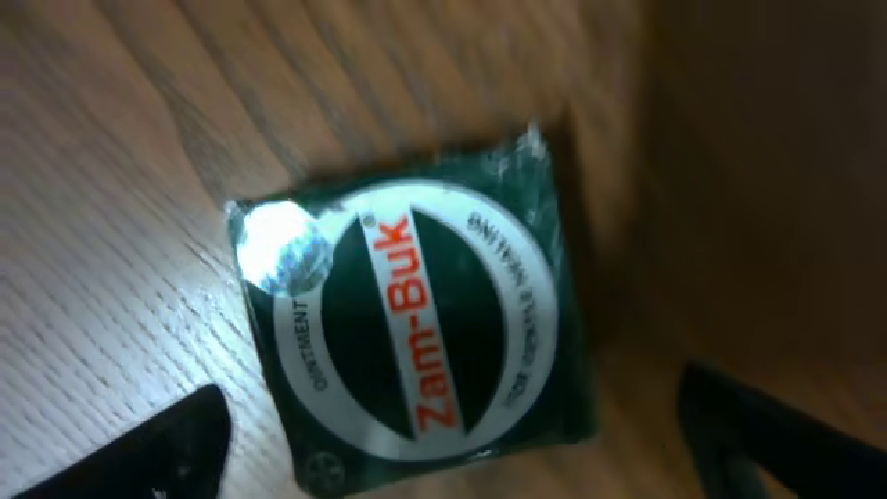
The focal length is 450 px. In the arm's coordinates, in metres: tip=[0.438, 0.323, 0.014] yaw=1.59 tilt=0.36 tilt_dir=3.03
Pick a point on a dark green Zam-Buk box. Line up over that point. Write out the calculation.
Dark green Zam-Buk box: at (415, 333)
Going straight down, the gripper lands at: (438, 412)
Gap right in the picture: about -0.005 m
Gap up in the picture: about 0.019 m
Picture right, in the arm's axes = (cos(yaw), sin(yaw)) = (cos(1.59), sin(1.59)) = (-0.019, 1.000)
Picture up, in the arm's axes = (-sin(yaw), cos(yaw)) = (-1.000, -0.019)
Move = gap right * picture right + gap up * picture up = -0.005 * (-0.019, 1.000) + 0.019 * (-1.000, -0.019) = (-0.019, -0.005) m
Goal = tip + move = (0.438, 0.323) + (-0.019, -0.005) = (0.419, 0.318) m
Length of the move = sqrt((-0.019)^2 + (-0.005)^2) = 0.01965 m
Lined up before moving (within 0.02 m)? 0.01965 < 0.02, so yes
